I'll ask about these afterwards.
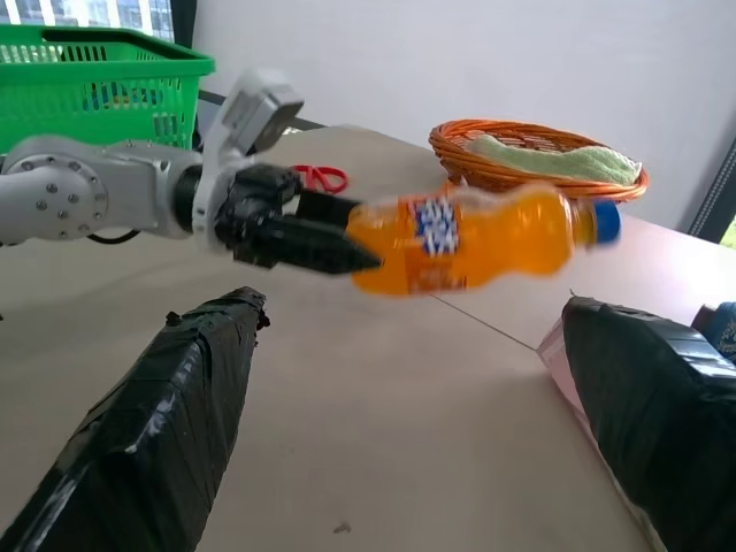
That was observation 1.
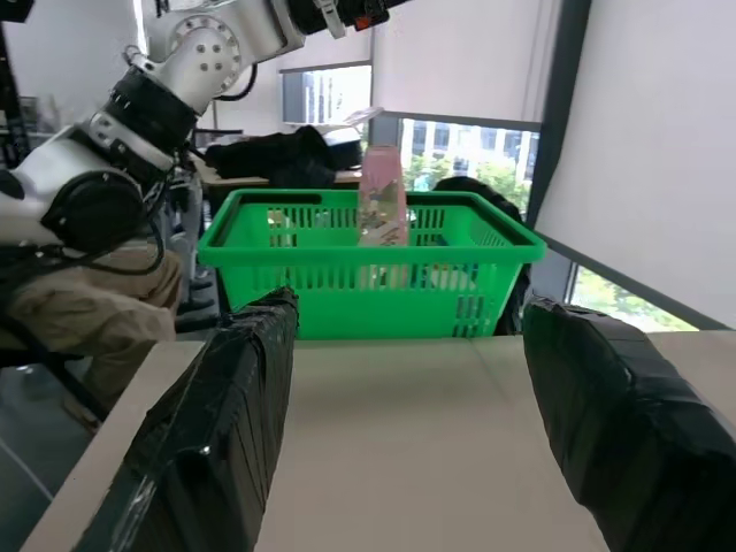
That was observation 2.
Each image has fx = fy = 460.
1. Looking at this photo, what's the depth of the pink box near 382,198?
0.622 m
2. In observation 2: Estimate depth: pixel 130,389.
0.399 m
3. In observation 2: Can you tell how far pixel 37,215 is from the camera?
0.299 m
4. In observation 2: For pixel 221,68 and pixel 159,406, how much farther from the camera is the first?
0.269 m
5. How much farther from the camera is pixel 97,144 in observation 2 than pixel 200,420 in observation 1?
0.250 m
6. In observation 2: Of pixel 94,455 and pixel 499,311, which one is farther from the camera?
Pixel 499,311
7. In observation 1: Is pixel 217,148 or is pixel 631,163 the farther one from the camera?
Pixel 631,163
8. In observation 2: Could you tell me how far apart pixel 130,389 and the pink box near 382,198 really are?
0.384 m
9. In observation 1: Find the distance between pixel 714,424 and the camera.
0.060 m
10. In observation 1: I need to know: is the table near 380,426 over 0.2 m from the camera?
Yep
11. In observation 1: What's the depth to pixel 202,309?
0.087 m
